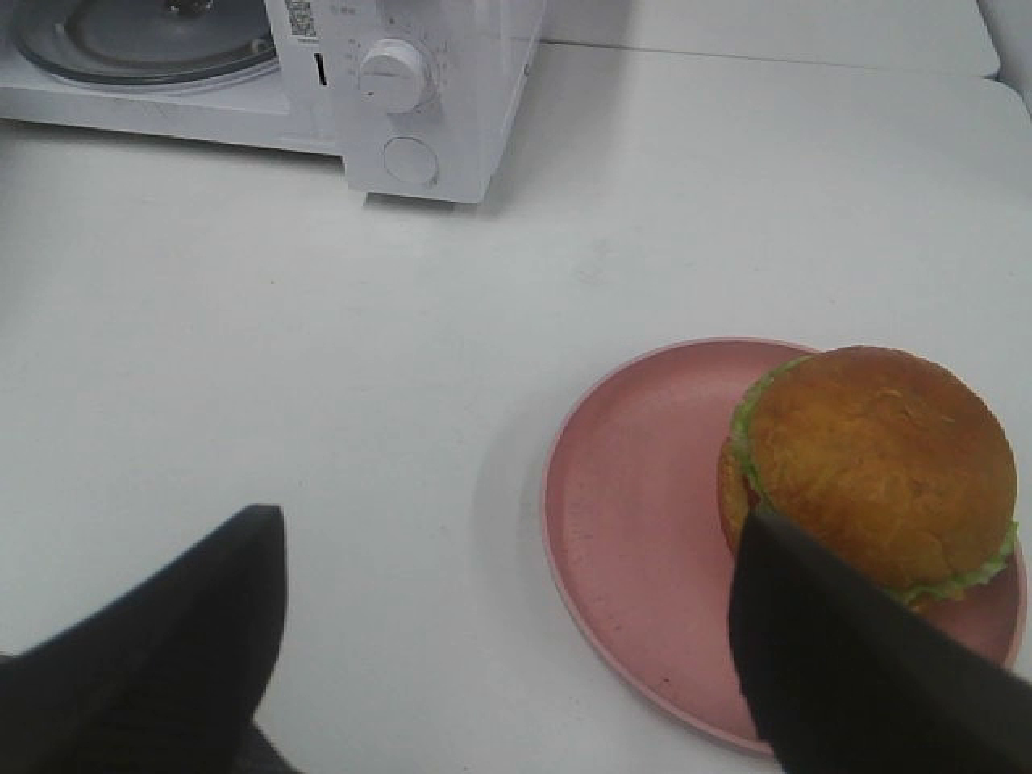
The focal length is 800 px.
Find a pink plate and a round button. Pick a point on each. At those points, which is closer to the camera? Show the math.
Pink plate: at (639, 557), depth ≈ 36.9 cm
Round button: at (410, 160), depth ≈ 49.9 cm
Comparison: 36.9 < 49.9
Closer: pink plate
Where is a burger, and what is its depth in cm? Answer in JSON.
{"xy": [865, 442], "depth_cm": 28.4}
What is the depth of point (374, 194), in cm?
55.0
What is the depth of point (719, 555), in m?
0.370
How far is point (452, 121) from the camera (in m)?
0.474
